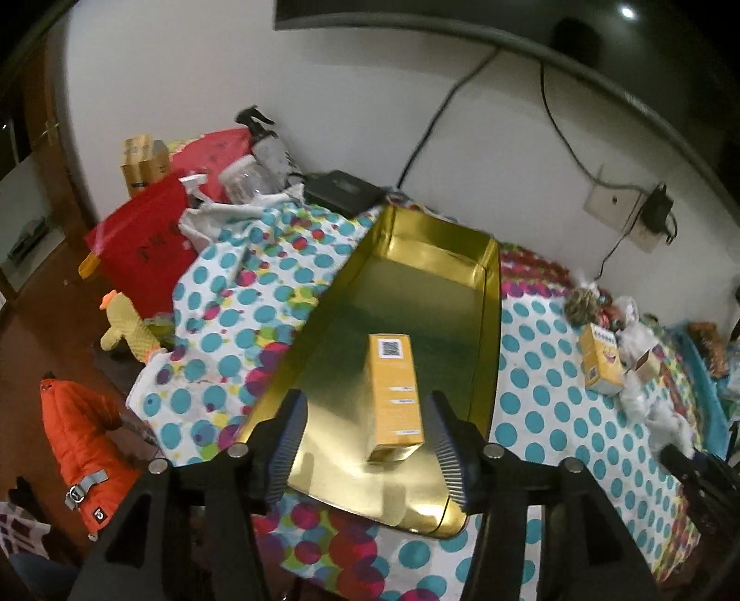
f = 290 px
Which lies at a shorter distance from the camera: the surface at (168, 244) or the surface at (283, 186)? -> surface at (168, 244)
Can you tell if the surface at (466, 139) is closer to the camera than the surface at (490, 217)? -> yes
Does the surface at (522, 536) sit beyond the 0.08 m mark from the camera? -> no
